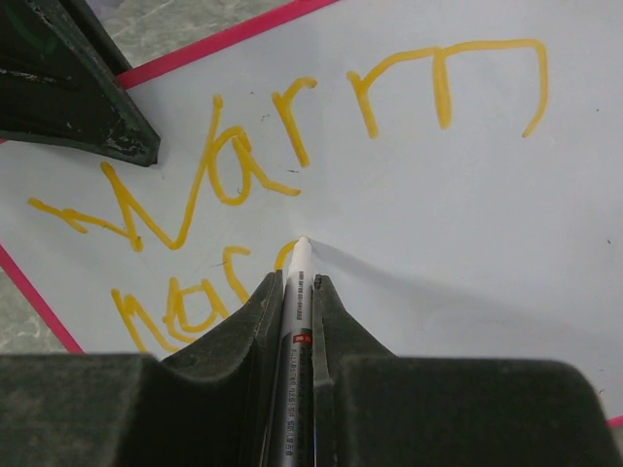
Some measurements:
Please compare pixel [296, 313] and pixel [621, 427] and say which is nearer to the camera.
pixel [296, 313]
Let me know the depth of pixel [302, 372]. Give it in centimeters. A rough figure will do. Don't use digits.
ten centimetres
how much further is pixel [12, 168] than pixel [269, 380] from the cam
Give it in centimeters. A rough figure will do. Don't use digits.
eight centimetres
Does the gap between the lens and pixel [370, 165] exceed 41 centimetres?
no
